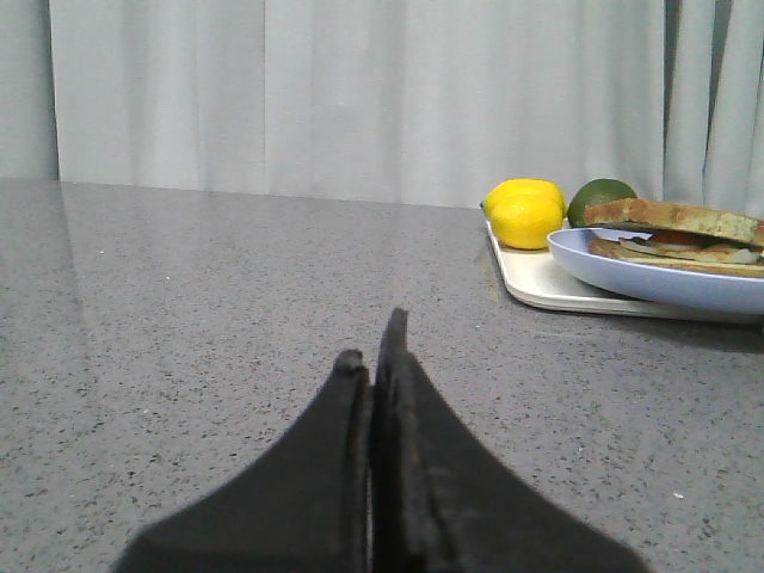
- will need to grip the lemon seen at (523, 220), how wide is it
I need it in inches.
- around 2.7 in
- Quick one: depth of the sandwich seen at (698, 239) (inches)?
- around 18.4 in
